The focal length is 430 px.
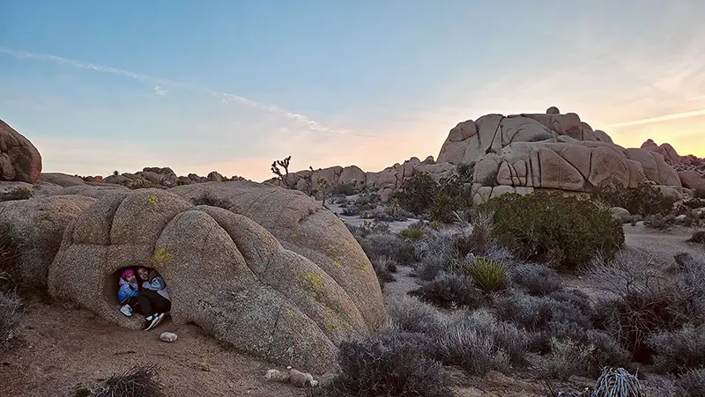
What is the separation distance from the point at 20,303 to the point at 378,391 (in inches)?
189

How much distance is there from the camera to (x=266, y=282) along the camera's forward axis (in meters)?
6.02

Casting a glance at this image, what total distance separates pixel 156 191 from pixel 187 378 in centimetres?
332

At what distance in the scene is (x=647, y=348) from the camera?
6.65 metres

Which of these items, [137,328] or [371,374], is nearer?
[371,374]

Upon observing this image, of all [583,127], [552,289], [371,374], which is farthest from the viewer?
[583,127]

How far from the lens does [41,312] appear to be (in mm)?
5758

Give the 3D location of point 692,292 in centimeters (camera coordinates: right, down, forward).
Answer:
(546, 152, 695)

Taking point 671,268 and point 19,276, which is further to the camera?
point 671,268

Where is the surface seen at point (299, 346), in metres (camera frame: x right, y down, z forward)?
(-0.66, 1.83, 5.35)

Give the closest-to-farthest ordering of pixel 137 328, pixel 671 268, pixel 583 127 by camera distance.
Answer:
pixel 137 328 < pixel 671 268 < pixel 583 127

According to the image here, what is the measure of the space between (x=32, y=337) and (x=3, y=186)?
23.0 metres

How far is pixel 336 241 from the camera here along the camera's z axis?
316 inches

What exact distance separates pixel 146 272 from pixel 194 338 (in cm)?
137

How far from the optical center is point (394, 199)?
36156 mm

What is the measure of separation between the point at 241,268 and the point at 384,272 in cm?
634

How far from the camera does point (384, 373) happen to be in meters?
4.47

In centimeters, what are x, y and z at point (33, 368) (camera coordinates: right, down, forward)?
(-330, 176, 447)

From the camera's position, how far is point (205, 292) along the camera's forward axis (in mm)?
5719

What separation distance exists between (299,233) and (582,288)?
8059 millimetres

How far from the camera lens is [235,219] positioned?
265 inches

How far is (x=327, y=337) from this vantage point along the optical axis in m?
5.63

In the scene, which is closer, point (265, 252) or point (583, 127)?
point (265, 252)
